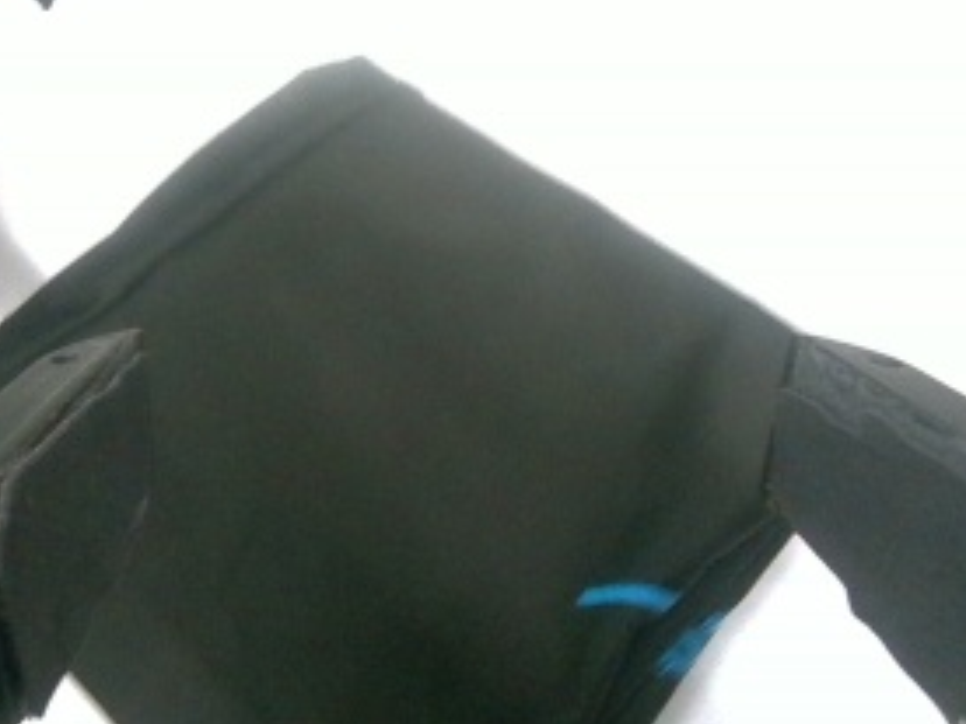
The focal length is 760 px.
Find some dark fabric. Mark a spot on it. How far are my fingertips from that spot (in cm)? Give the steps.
Where the fingertips would meet: pixel (440, 375), depth ~ 11.2 cm
Dark fabric: pixel (467, 386), depth ~ 20.6 cm
Ahead = object depth - fingertip depth = 20.6 - 11.2 = 9.4 cm
Right of the fingertips ~ 1.5 cm
Down from the fingertips ~ 0.8 cm
Total distance = sqrt(ahead**2 + right**2 + down**2) = sqrt(9.4**2 + 1.5**2 + 0.8**2) = 9.6 cm
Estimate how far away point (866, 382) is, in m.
0.080
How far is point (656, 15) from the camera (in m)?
0.296
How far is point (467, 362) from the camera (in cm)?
21.1
